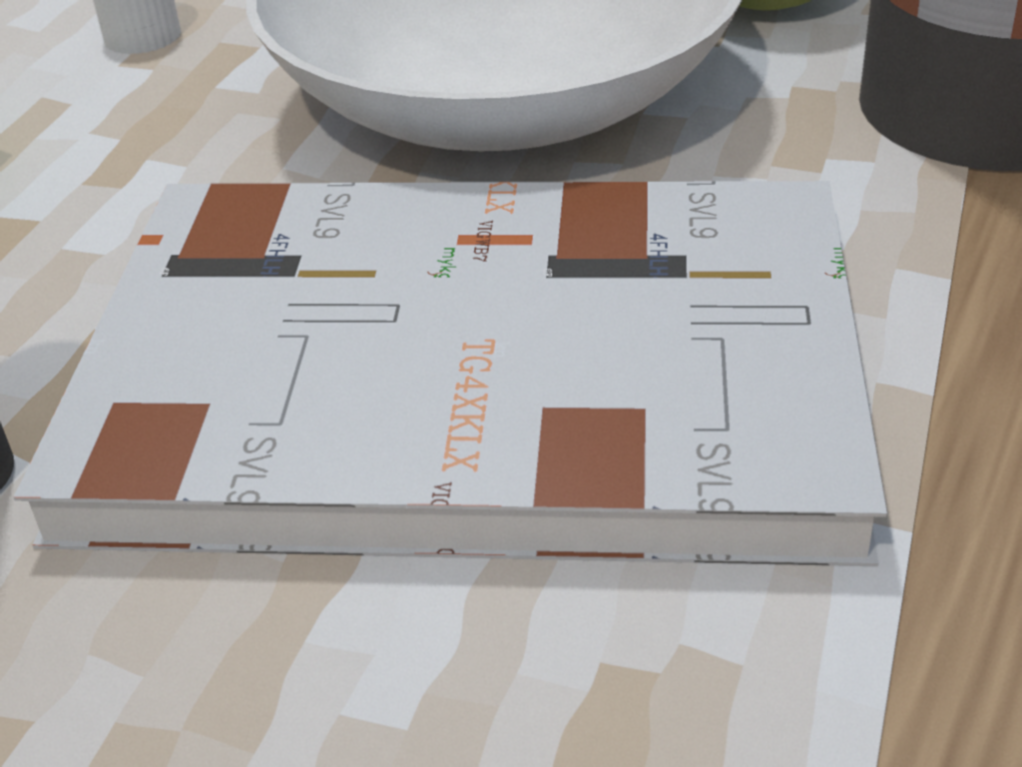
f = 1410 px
Determine whether the spot at 990,509 or the bowl at pixel 488,62 is closer to the camera. Reply in plain English.
Answer: The spot at 990,509 is the nearer one.
Determine whether the spot at 331,698 or the book at pixel 473,378 is closer to the camera. Reply in plain English.
Answer: The spot at 331,698 is the nearer one.
Determine whether the spot at 721,175 or the spot at 335,286 is closer to the camera. Reply in plain English.
Answer: The spot at 335,286 is the nearer one.
Find the distance between the spot at 593,353 and the camera. No need to be exact. Reply in plain English.
Answer: I'd estimate 32 centimetres.
Distance of the spot at 200,462 from the lens? No need to be exact. Reply in plain English.
Answer: Estimated at 30 centimetres.
Estimate how far from the lens the spot at 385,418 is. No need to be exact. Reply in plain English.
Answer: The spot at 385,418 sits about 30 centimetres away.
